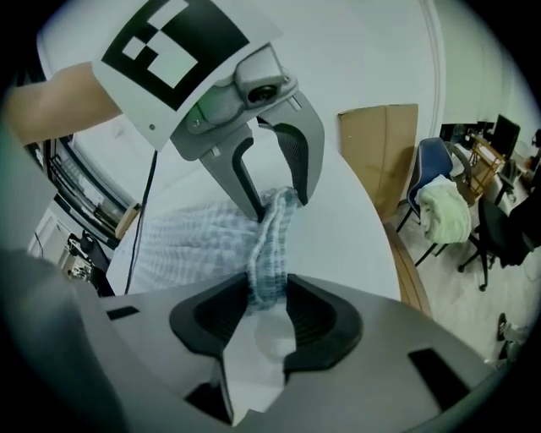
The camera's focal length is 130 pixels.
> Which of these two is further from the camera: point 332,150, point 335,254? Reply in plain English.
Ranking point 332,150 and point 335,254 by depth, the farther comes out as point 332,150.
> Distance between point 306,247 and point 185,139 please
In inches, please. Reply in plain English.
From point 306,247 to point 185,139 it is 5.9 inches.
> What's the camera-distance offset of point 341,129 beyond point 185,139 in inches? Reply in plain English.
Relative to the camera, point 341,129 is deeper than point 185,139 by 17.2 inches.
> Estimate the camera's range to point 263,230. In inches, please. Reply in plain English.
Relative to the camera, point 263,230 sits at a depth of 5.0 inches.
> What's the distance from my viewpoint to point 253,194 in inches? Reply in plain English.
The z-distance from the camera to point 253,194 is 5.0 inches.
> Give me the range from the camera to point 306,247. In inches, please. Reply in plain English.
The photo places point 306,247 at a depth of 5.2 inches.
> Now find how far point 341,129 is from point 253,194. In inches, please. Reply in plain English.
Going straight from point 253,194 to point 341,129 covers 26.6 inches.
